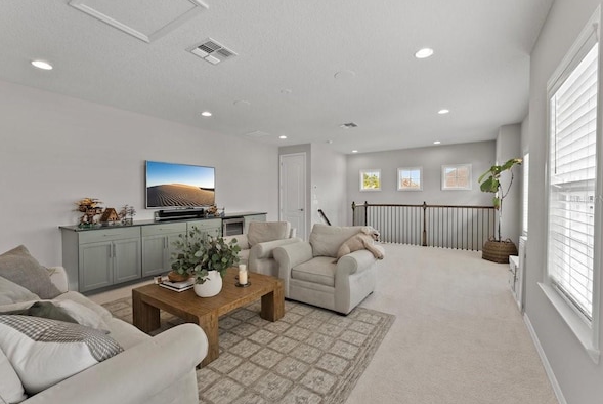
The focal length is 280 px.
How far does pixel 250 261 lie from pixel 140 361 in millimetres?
2450

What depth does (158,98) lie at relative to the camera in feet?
11.9

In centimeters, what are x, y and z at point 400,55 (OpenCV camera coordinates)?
(91, -135, 259)

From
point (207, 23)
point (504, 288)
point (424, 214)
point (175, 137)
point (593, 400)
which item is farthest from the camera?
point (424, 214)

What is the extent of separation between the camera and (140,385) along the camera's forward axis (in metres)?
1.00

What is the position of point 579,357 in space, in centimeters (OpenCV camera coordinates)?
(144, 80, 150)

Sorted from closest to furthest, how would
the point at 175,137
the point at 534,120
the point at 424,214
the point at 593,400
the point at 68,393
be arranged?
the point at 68,393, the point at 593,400, the point at 534,120, the point at 175,137, the point at 424,214

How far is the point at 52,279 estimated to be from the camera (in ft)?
7.43

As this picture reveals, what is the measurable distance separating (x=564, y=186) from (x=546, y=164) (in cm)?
37

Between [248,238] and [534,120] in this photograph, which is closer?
[534,120]

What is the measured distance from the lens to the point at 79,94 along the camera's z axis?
136 inches

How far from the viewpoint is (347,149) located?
7.77 m

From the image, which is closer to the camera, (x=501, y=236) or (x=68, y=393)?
(x=68, y=393)

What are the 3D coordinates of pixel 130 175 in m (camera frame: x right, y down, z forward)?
(-2.65, -0.41, 4.23)

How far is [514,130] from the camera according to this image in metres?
5.23

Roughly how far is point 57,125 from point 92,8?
235 centimetres

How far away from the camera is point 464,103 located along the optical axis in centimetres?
395

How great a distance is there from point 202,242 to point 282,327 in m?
1.10

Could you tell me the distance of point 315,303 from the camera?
306 cm

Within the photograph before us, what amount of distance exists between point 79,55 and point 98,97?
1.24 meters

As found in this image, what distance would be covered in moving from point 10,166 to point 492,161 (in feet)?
29.0

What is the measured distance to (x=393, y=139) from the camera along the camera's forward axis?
6.51 m
